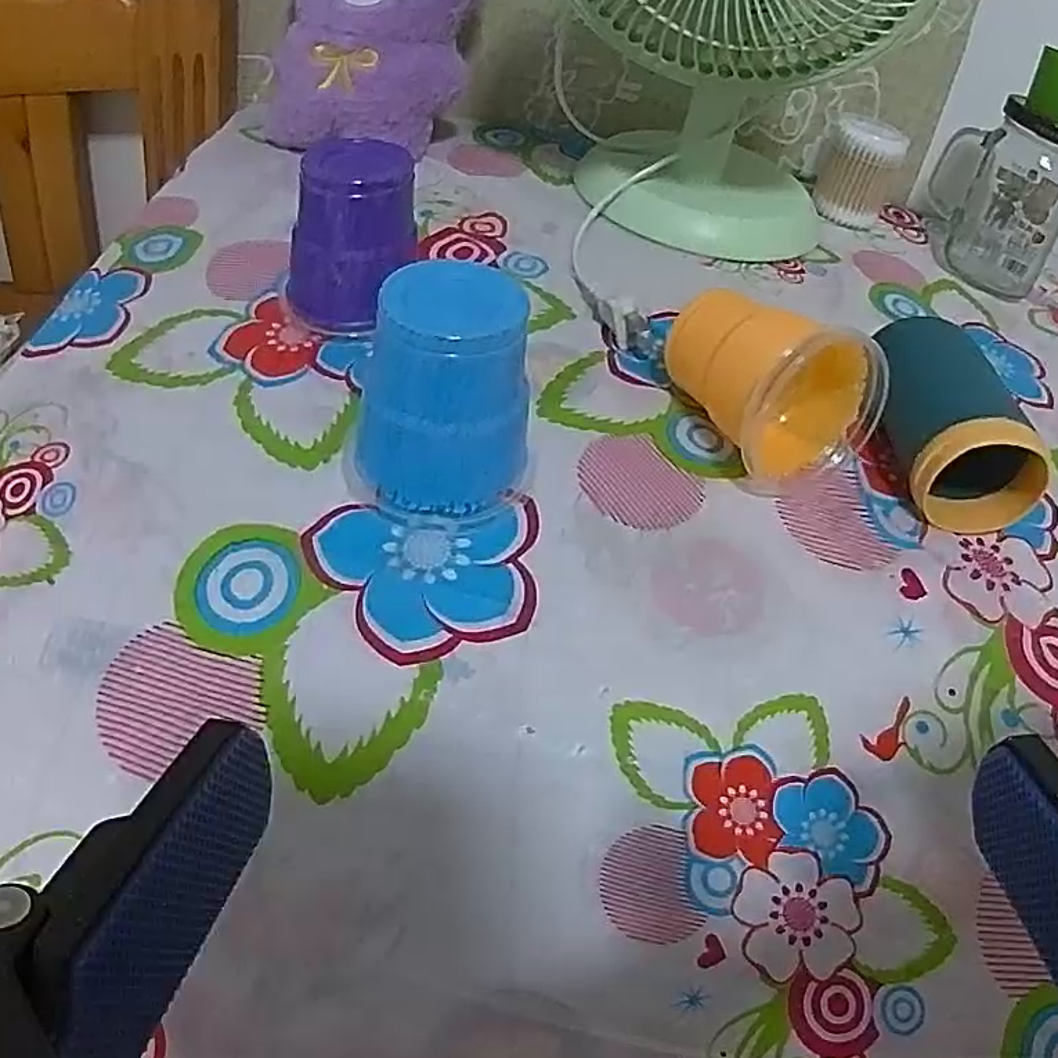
**To have a horizontal scan of the image reach the cotton swab jar before the purple cup at (349,230), should it begin at the left or right edge?**
right

**From the camera's perspective, is 'to the right of the cotton swab jar' a wrong description of where the purple plush toy is?**
yes

**If someone said the orange cup at (762,386) is farther from the camera than the cotton swab jar, would they be wrong or right?**
wrong

**If you spun the picture half a turn, which of the purple plush toy or the orange cup at (762,386) would sit higher in the frame?**
the orange cup

**Is the purple cup at (349,230) closest to the right or left edge of the photo?**
left

**The arm must reach the orange cup at (762,386), starting from the purple plush toy; which direction across the image is that, right or left?**
right

